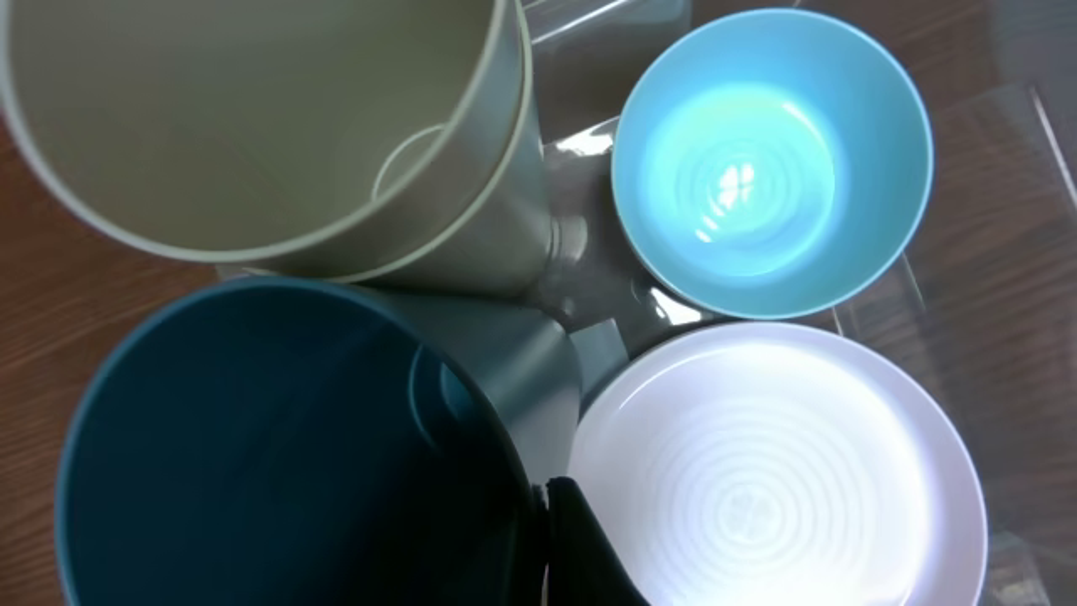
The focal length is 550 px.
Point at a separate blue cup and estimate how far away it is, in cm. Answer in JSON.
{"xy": [776, 152], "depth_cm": 25.0}
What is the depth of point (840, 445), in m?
0.25
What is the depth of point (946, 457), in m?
0.24
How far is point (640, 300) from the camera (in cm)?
28.4
